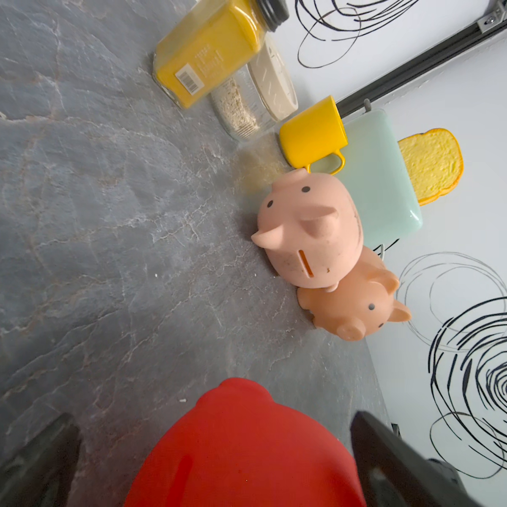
Query: Where's the beige lid seen at (x=267, y=67) relative to you, gripper frame, all three ways?
(1) right: 5 centimetres, down: 12 centimetres and forward: 26 centimetres
(2) right: 5 centimetres, up: 12 centimetres and forward: 26 centimetres
(3) left: 5 centimetres, up: 12 centimetres and forward: 26 centimetres
(4) left: 5 centimetres, down: 12 centimetres and forward: 26 centimetres
Result: 2
Query: Check: the peach-tan piggy bank seen at (x=309, y=224) lies to the left of the end effector?
(1) No
(2) Yes
Result: 1
Query: How much more must the gripper move forward for its fingers to be level with the peach-tan piggy bank seen at (x=309, y=224)?
(1) 37 centimetres
(2) 18 centimetres
(3) 80 centimetres
(4) 8 centimetres
Result: 2
Query: depth from camera for the yellow spice bottle seen at (x=213, y=41)
(1) 14 centimetres
(2) 21 centimetres
Result: 2
